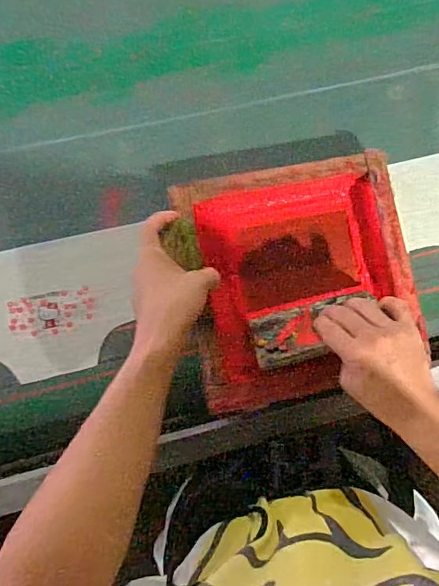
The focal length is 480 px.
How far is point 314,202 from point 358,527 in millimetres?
356

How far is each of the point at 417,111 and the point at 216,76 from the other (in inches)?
10.32

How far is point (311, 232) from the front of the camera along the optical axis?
22.54 inches

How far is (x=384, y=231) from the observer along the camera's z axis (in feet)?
1.713

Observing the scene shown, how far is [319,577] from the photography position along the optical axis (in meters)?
0.333

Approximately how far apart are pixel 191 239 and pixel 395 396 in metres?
0.268

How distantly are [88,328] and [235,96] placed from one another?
34.3 cm

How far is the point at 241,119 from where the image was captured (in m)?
0.612

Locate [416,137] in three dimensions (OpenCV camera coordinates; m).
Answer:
(0.258, -0.204, 0.583)

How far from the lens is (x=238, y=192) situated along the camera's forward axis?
21.69 inches

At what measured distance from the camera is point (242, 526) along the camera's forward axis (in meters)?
0.454

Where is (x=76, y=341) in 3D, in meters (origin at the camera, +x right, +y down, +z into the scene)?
(-0.158, 0.055, 0.587)

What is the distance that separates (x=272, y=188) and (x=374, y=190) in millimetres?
120

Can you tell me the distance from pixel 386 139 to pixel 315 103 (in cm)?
10.2

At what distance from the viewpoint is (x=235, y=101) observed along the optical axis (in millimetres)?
617

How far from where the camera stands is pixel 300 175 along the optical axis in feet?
1.805

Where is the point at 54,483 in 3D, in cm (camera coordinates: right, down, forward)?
(-12.7, 15.1, 41.0)

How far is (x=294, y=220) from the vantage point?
22.45 inches
